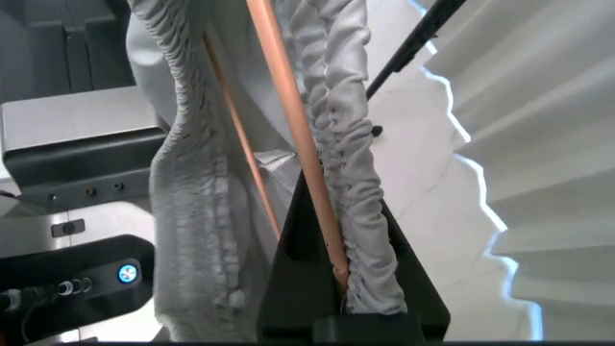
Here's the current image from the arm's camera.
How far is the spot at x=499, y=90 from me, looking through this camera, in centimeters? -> Approx. 113.1 cm
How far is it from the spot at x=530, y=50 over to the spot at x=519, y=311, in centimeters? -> Approx. 93.9 cm
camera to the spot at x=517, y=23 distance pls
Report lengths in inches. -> Approx. 41.0 in
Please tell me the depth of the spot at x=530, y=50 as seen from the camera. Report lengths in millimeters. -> Approx. 1007 mm
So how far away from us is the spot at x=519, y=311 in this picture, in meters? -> Approx. 1.150 m
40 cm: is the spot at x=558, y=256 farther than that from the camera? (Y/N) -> Y
